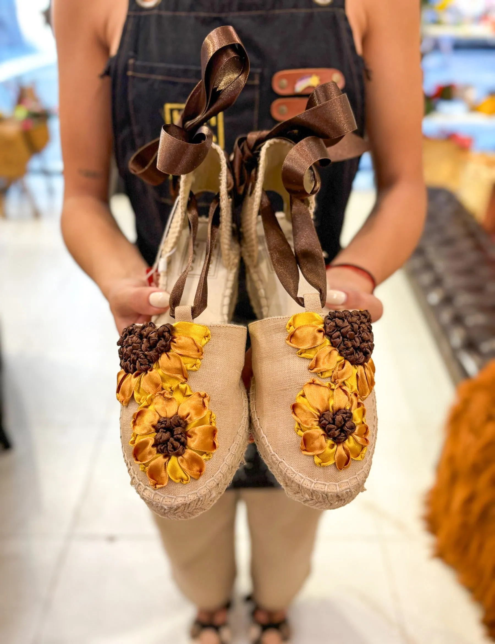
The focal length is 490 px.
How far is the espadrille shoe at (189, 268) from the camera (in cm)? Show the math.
Edges: (207, 36), (207, 509)
Physical size parallel to the image plane ≈ 35.1 cm
Size in the image = 509 - 36 = 473 px
Depth = focal length · physical size / size in the image = 490 · 35.1 / 473 = 36.4 cm
